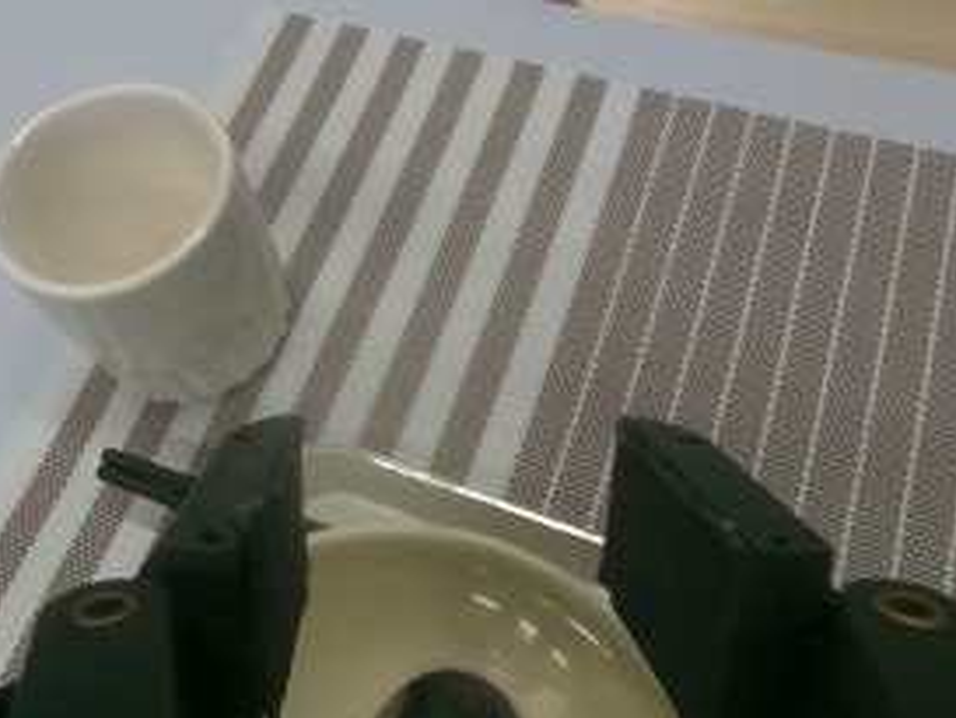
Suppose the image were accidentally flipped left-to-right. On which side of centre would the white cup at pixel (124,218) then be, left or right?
right
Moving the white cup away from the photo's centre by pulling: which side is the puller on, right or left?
left
